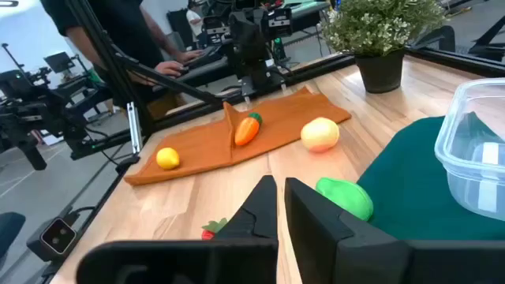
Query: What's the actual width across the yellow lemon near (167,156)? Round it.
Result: 0.04 m
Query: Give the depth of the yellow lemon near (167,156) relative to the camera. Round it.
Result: 0.50 m
